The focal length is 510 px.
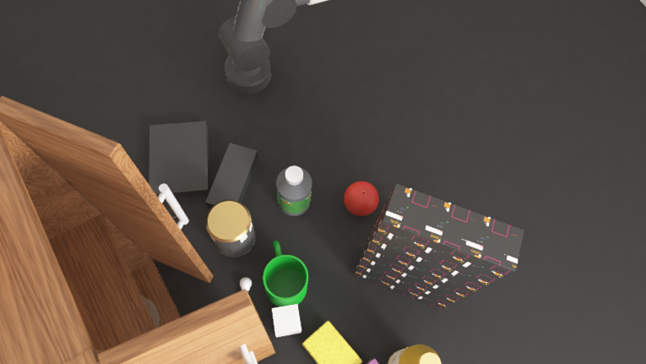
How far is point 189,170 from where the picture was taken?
0.964 meters

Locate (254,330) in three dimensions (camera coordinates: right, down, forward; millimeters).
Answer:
(-67, 145, 502)

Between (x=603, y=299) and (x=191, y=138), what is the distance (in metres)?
0.829

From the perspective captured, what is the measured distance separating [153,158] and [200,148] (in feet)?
0.291

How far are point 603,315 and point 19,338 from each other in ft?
3.043

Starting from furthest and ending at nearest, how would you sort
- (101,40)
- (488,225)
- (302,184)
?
(101,40) → (302,184) → (488,225)

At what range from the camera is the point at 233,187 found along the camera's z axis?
946 millimetres

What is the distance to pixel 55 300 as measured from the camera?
14.62 inches

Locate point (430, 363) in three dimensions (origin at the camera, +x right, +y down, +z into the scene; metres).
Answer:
(0.148, 0.250, 0.706)

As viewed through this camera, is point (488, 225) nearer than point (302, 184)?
Yes

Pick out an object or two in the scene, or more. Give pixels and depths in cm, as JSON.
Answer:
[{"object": "block", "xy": [233, 175], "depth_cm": 95.4}, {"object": "bottle", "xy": [294, 190], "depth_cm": 87.3}, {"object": "cube", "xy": [286, 320], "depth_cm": 85.3}, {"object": "mug", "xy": [285, 279], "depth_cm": 91.8}]

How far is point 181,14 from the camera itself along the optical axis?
1125 millimetres

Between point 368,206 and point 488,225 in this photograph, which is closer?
point 488,225

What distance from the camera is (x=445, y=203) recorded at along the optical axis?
63.8 centimetres

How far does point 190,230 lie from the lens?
37.24 inches

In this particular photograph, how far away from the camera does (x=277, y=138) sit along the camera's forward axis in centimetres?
102.5

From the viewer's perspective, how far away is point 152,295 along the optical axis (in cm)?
88.9

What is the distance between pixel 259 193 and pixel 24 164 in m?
0.509
